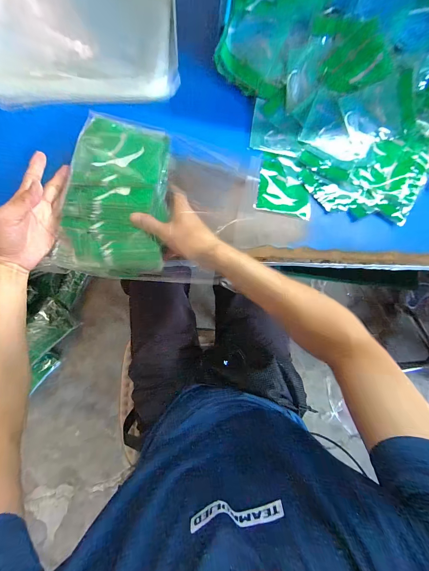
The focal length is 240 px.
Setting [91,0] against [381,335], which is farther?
[381,335]

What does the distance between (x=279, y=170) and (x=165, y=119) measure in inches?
9.46

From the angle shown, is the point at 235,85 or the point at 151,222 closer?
the point at 151,222

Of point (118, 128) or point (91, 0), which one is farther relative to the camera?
point (91, 0)

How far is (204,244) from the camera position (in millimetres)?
333

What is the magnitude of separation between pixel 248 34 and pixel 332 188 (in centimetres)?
32.4

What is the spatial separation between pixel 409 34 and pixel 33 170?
678 mm

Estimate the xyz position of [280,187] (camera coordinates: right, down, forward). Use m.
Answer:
(0.129, -0.192, 0.476)

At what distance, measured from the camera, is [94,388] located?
3.810 ft

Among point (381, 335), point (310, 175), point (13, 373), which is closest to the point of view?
point (13, 373)

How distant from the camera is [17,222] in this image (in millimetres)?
310

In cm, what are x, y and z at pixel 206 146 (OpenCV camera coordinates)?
(-1.5, -26.3, 45.8)

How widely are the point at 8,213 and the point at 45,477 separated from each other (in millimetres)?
1254

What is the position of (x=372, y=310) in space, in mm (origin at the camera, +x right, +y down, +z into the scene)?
(858, 138, 1318)

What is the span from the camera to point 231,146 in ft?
1.549

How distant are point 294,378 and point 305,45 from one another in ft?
2.114

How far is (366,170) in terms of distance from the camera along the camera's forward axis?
480 mm

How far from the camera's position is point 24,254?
1.141 feet

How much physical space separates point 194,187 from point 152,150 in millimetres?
91

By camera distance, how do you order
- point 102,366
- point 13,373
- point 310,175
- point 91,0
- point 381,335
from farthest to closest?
point 381,335
point 102,366
point 91,0
point 310,175
point 13,373

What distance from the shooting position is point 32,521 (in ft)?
3.326

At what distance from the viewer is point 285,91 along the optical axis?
1.565 feet

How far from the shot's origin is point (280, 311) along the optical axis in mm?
353
